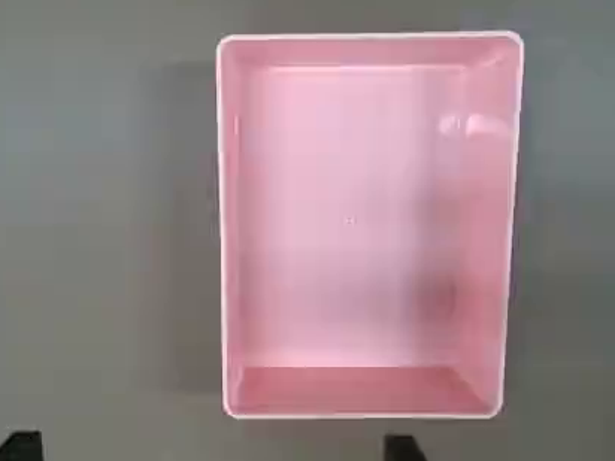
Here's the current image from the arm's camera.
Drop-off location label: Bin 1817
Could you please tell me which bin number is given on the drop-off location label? The drop-off location label gives bin number 1817.
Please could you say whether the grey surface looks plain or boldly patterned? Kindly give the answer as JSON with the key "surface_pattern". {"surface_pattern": "plain"}
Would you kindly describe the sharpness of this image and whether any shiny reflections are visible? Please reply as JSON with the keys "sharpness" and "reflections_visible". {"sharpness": "slightly soft", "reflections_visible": true}
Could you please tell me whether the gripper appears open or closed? It appears open.
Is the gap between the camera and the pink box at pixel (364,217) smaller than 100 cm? Yes.
